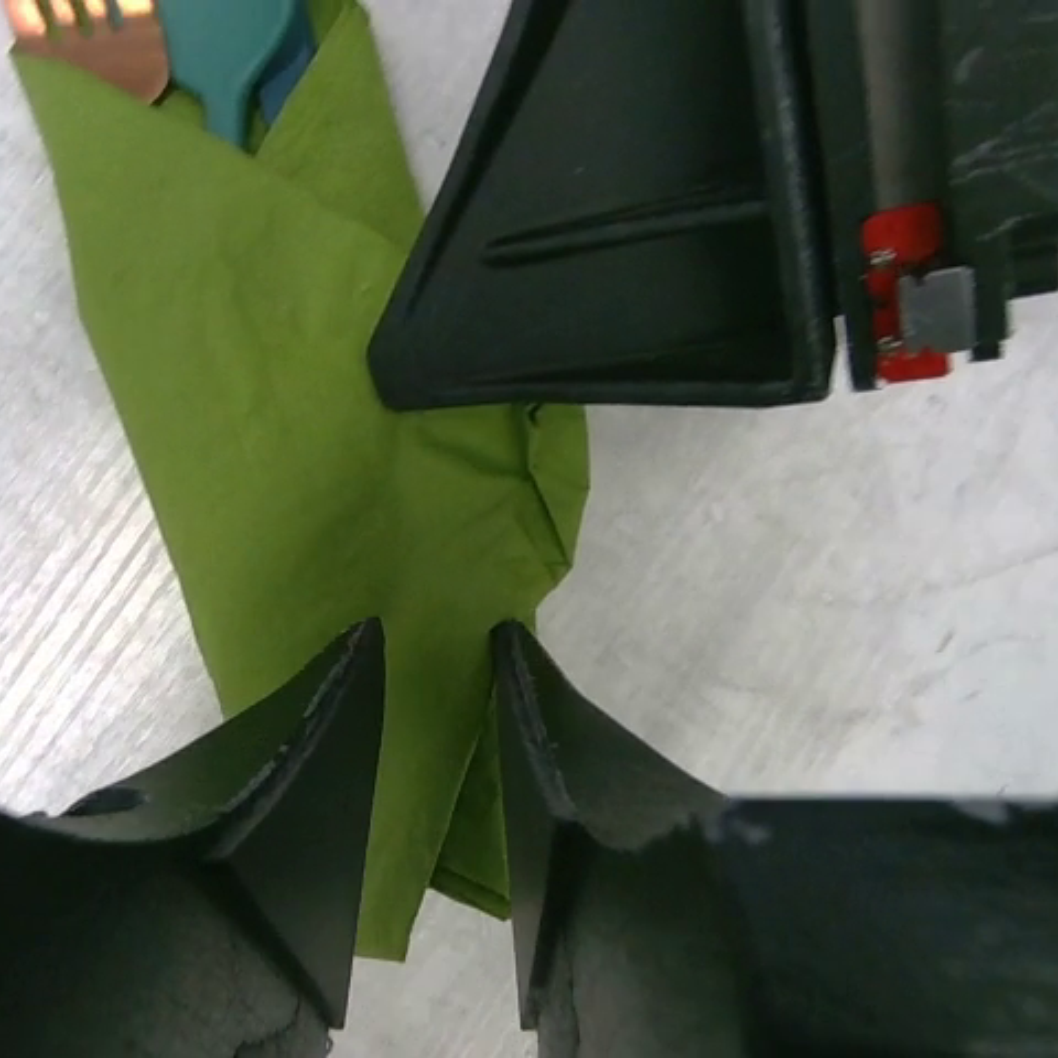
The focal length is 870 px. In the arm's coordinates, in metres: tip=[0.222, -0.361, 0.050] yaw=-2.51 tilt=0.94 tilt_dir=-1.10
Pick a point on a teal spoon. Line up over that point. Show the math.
Teal spoon: pixel (223, 42)
Where the gripper would land: (425, 630)
Gap right in the image ≈ -0.040 m
Gap up in the image ≈ 0.113 m
Image right, in the arm's axes = (cos(yaw), sin(yaw)) = (cos(-2.51), sin(-2.51)) = (-0.807, -0.590)
Image up, in the arm's axes = (-sin(yaw), cos(yaw)) = (0.590, -0.807)
Move = gap right × image right + gap up × image up = -0.040 × (-0.807, -0.590) + 0.113 × (0.590, -0.807) = (0.099, -0.068) m
New position = tip + move = (0.222, -0.361) + (0.099, -0.068) = (0.321, -0.429) m
Length of the move = √(0.099² + (-0.068)²) = 0.120 m
Lined up before moving (within 0.02 m)? 0.120 ≥ 0.02, so no
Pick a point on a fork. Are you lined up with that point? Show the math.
Fork: pixel (111, 38)
Where the gripper would land: (425, 630)
Gap right in the image ≈ -0.061 m
Gap up in the image ≈ 0.113 m
Image right, in the arm's axes = (cos(yaw), sin(yaw)) = (cos(-2.51), sin(-2.51)) = (-0.807, -0.590)
Image up, in the arm's axes = (-sin(yaw), cos(yaw)) = (0.590, -0.807)
Move = gap right × image right + gap up × image up = -0.061 × (-0.807, -0.590) + 0.113 × (0.590, -0.807) = (0.116, -0.055) m
New position = tip + move = (0.222, -0.361) + (0.116, -0.055) = (0.338, -0.416) m
Length of the move = √(0.116² + (-0.055)²) = 0.128 m
Lined up (within 0.02 m)? 0.128 ≥ 0.02, so no
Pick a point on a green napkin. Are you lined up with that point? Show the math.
Green napkin: pixel (234, 274)
Where the gripper would land: (425, 630)
Gap right in the image ≈ -0.037 m
Gap up in the image ≈ 0.065 m
Image right, in the arm's axes = (cos(yaw), sin(yaw)) = (cos(-2.51), sin(-2.51)) = (-0.807, -0.590)
Image up, in the arm's axes = (-sin(yaw), cos(yaw)) = (0.590, -0.807)
Move = gap right × image right + gap up × image up = -0.037 × (-0.807, -0.590) + 0.065 × (0.590, -0.807) = (0.068, -0.031) m
New position = tip + move = (0.222, -0.361) + (0.068, -0.031) = (0.290, -0.392) m
Length of the move = √(0.068² + (-0.031)²) = 0.075 m
Lined up (within 0.02 m)? 0.075 ≥ 0.02, so no
